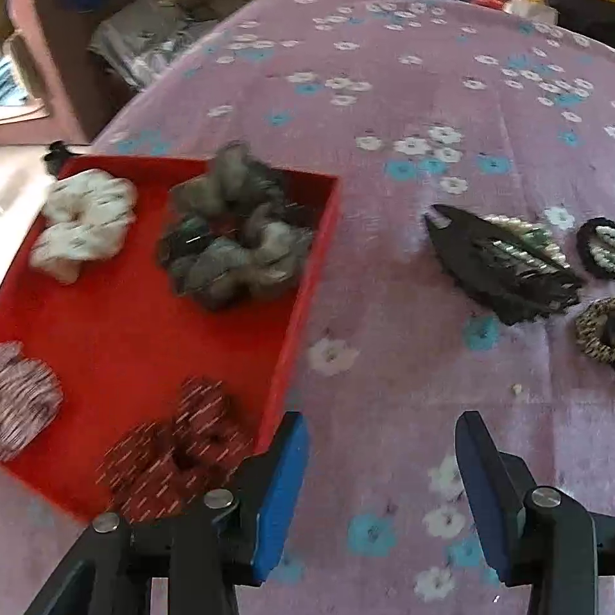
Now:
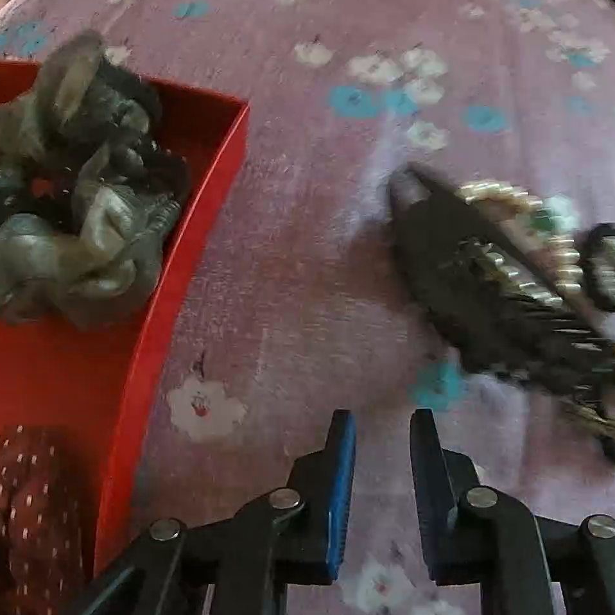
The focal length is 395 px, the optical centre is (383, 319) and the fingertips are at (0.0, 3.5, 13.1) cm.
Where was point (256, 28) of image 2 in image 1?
[326, 128]
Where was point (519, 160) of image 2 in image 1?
[521, 189]
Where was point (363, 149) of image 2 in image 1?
[414, 199]
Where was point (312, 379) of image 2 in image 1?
[397, 334]
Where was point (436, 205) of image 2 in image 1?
[459, 222]
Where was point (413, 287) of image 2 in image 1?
[456, 276]
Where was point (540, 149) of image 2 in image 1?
[539, 176]
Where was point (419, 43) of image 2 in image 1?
[438, 122]
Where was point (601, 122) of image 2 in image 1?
[591, 144]
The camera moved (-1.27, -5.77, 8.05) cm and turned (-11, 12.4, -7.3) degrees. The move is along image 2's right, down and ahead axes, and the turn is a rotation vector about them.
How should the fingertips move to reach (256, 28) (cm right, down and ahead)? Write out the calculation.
In image 1: (326, 128)
Lens distortion: too large to triangulate
Depth by eye ≈ 16.4 cm
Right of the camera ≈ -7.0 cm
Down from the camera ≈ -15.9 cm
Offset = (right, down, depth) - fingertips = (-7.0, -15.9, 16.4) - (0.0, 3.5, 13.1) = (-7.0, -19.4, 3.3) cm
Would the fingertips close on that exact spot? no
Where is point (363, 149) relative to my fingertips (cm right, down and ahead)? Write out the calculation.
In image 1: (414, 199)
Lens distortion: too large to triangulate
Depth by eye ≈ 16.4 cm
Right of the camera ≈ -0.9 cm
Down from the camera ≈ -7.5 cm
Offset = (right, down, depth) - fingertips = (-0.9, -7.5, 16.4) - (0.0, 3.5, 13.1) = (-0.9, -11.0, 3.3) cm
Would the fingertips close on that exact spot? no
